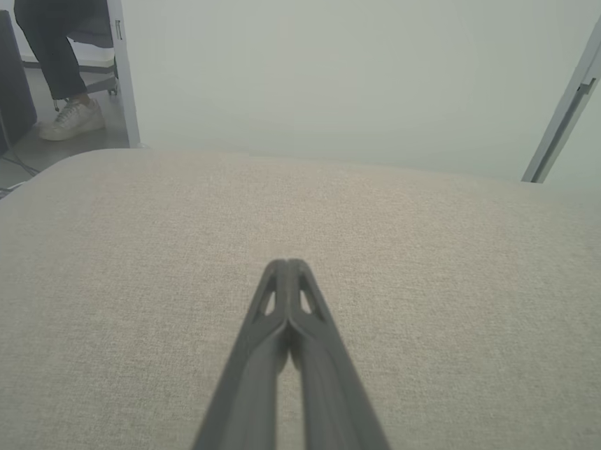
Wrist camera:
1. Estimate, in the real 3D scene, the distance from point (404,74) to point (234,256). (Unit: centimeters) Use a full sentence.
Point (234,256) lies at a distance from point (404,74) of about 64 cm.
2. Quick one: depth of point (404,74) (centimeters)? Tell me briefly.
Point (404,74) has a depth from the camera of 76 cm.
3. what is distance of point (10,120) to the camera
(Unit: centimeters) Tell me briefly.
Measured from the camera, point (10,120) is 131 cm away.
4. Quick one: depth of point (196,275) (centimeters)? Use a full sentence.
As far as I can tell, point (196,275) is 28 cm from the camera.
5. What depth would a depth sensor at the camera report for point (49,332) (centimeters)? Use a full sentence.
In this image, the depth of point (49,332) is roughly 22 cm.
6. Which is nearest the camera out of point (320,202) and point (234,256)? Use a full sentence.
Looking at point (320,202) and point (234,256), what sits nearer the lens is point (234,256).
